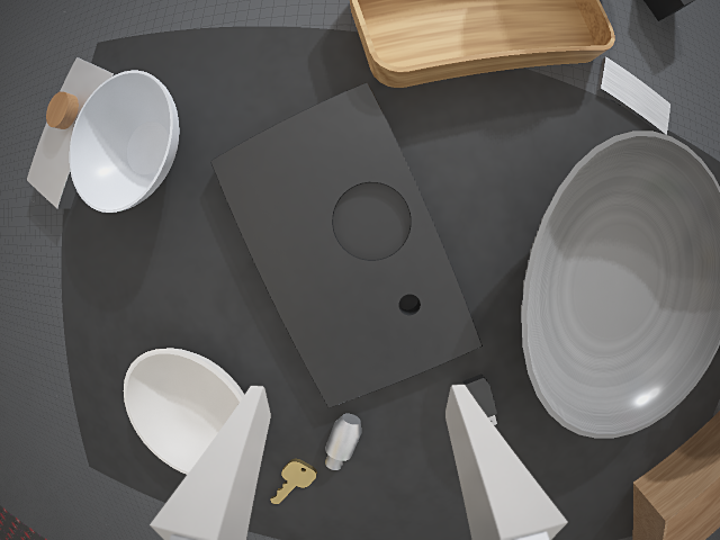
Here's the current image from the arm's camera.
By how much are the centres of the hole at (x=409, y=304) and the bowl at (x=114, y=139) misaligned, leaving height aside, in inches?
7.5
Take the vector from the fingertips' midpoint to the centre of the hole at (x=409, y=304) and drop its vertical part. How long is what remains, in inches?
1.2
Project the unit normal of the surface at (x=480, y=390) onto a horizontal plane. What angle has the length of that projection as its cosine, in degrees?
87
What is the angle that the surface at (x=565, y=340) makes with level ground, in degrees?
26
